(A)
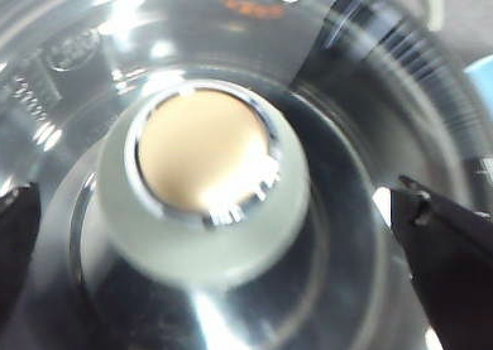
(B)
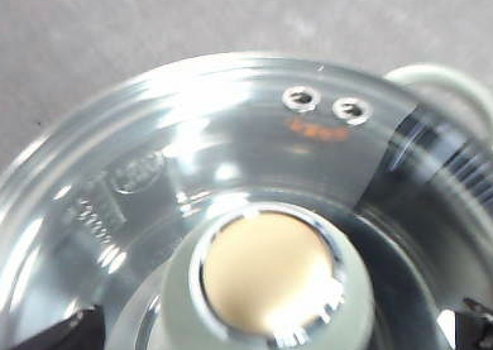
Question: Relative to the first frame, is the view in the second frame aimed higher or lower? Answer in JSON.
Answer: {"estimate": "higher"}

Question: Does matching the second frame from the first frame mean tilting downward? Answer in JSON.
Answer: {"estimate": "no"}

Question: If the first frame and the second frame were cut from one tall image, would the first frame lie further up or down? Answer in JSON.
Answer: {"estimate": "down"}

